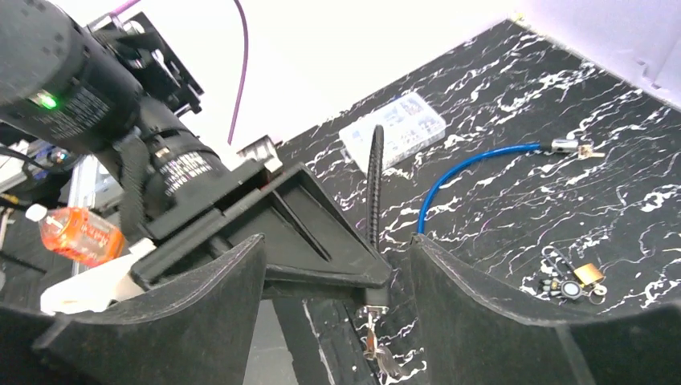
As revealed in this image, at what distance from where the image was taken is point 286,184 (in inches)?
7.57

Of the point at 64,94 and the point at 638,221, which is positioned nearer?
the point at 64,94

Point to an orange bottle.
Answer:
[76,233]

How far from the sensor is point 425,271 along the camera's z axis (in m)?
0.12

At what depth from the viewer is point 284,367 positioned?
0.59 metres

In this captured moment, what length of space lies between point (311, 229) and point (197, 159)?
0.08m

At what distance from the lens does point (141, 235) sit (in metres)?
0.16

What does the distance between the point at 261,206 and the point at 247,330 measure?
0.262 ft

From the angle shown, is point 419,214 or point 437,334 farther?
point 419,214

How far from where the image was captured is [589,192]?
59.5 centimetres

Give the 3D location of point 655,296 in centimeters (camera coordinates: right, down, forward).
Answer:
(44.5, 14.2, 48.7)

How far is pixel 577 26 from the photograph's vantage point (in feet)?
2.50

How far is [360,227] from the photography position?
0.69 metres

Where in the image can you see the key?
(374,341)

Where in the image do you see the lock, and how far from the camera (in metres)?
(376,290), 0.191 metres

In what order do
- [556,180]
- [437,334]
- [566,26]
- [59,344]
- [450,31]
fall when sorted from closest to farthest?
[59,344] → [437,334] → [556,180] → [566,26] → [450,31]

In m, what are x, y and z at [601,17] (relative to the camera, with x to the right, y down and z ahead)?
(0.530, -0.364, 0.700)

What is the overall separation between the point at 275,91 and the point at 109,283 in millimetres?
731

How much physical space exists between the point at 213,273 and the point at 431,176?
2.131 feet

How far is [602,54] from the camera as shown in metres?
0.73
